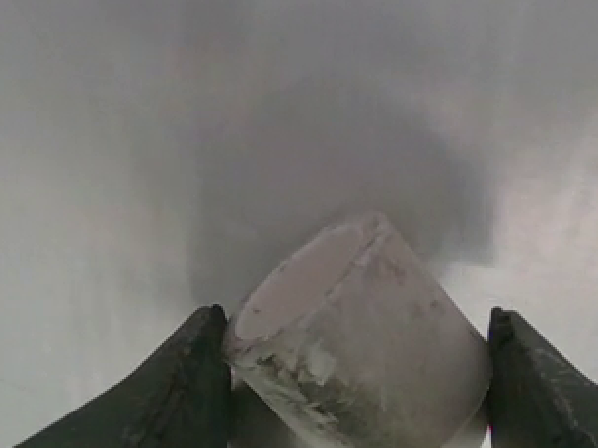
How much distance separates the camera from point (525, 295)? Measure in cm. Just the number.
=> 16
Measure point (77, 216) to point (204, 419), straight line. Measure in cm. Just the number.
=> 5
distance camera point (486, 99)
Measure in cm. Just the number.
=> 13
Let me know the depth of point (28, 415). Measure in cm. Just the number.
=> 18
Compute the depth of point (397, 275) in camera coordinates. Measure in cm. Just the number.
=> 13
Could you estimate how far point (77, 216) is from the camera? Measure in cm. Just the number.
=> 15
